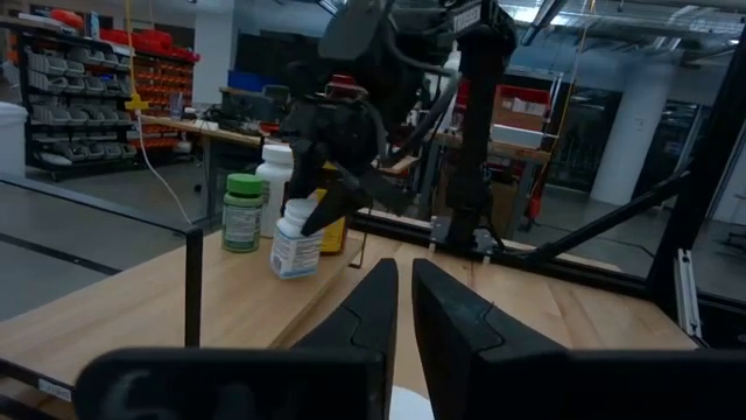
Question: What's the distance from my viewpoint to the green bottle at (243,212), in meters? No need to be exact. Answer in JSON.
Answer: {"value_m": 0.47}

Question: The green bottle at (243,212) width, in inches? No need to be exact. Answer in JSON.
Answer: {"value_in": 2}

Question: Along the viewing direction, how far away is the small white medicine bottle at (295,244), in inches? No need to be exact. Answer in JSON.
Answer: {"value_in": 17}

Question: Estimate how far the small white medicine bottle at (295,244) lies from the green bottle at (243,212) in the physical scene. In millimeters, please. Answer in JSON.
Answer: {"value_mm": 93}

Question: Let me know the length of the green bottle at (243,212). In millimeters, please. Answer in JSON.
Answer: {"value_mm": 101}

